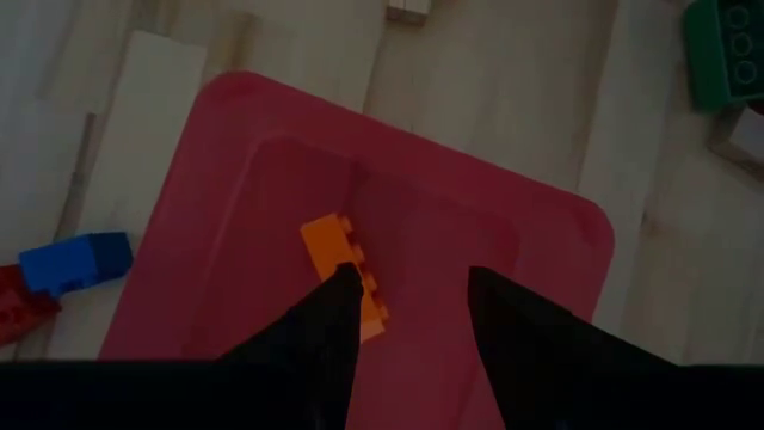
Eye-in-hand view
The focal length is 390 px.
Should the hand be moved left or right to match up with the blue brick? left
